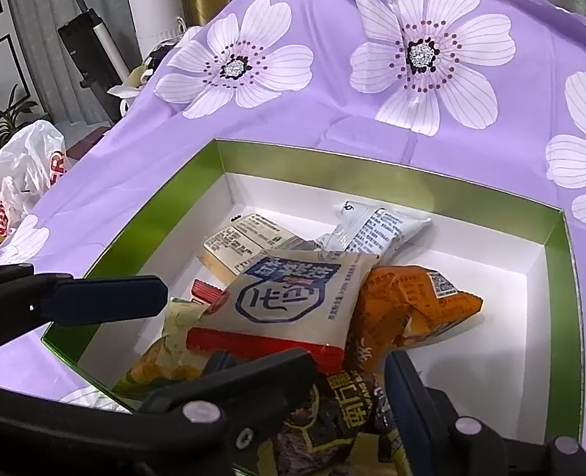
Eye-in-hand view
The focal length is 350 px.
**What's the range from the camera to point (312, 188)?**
265 mm from the camera.

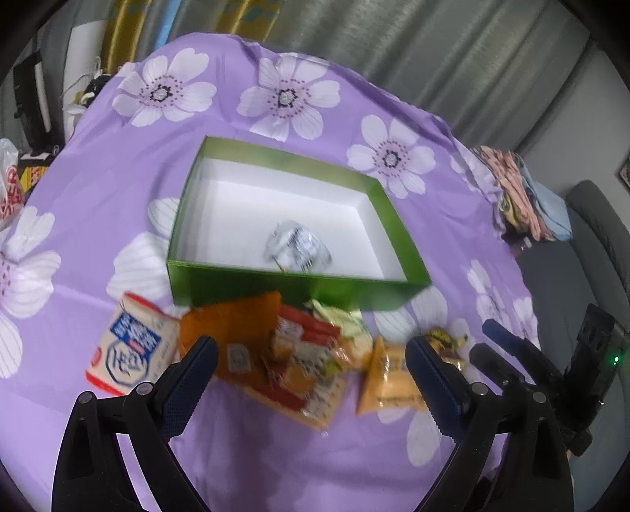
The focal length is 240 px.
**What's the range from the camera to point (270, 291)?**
201 mm from the camera.

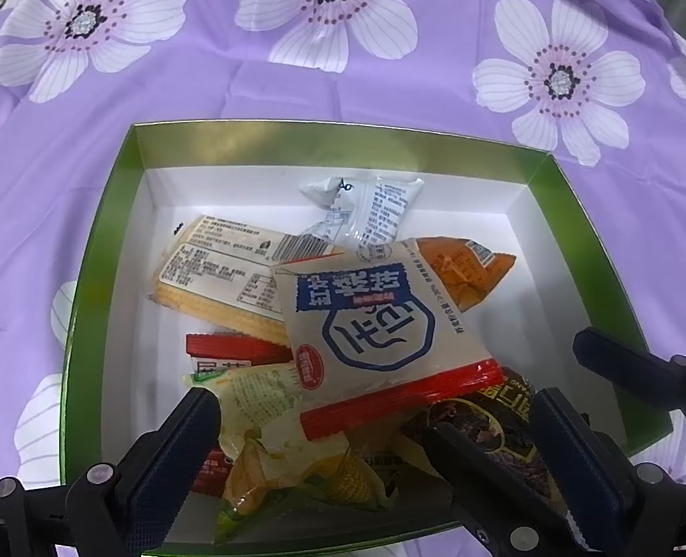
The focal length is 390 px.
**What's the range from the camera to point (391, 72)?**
395 mm from the camera.

